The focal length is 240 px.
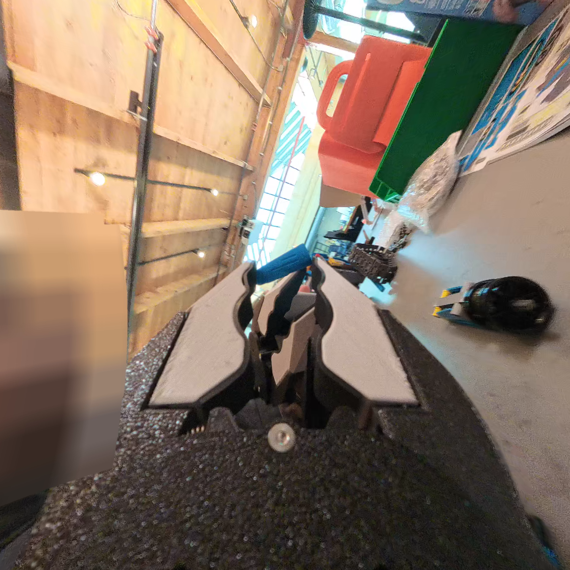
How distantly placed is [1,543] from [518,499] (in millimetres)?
389

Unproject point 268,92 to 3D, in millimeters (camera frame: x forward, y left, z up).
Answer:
(4670, 316, 3754)

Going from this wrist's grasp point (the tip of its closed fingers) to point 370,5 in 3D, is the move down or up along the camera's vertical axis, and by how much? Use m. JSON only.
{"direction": "up", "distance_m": 0.400}

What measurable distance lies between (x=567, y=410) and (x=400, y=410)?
9.6cm

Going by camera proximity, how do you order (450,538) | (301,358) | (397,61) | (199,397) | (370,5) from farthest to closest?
(397,61) → (370,5) → (301,358) → (199,397) → (450,538)

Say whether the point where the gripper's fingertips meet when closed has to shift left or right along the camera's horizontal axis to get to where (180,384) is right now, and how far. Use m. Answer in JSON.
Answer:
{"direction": "left", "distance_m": 0.028}

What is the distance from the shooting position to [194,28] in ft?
9.295

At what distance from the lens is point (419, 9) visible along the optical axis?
0.342 meters

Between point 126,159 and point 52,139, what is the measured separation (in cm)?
72.8

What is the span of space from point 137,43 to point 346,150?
312.4 cm

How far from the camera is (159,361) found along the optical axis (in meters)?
0.073

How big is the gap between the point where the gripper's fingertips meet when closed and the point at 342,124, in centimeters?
62.5

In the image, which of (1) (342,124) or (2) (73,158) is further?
(2) (73,158)

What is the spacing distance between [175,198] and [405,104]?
13.114 feet

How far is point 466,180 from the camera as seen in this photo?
0.304 metres

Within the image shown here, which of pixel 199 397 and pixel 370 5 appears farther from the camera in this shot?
pixel 370 5

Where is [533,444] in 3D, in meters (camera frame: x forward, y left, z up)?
(0.105, -0.109, -0.070)

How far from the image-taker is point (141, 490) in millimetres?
44

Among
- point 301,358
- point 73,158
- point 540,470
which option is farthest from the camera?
point 73,158

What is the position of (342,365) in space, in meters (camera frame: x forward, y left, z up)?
(0.072, -0.017, -0.024)

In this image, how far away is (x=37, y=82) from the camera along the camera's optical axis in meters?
1.681

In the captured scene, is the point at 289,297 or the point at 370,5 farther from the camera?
the point at 370,5

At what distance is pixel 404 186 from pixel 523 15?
9.14 inches

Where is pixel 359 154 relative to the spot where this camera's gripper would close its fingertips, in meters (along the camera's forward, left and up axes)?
(0.495, -0.202, 0.339)

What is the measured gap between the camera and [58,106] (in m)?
2.036

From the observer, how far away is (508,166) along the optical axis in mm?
223

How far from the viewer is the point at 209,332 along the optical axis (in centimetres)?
8.3
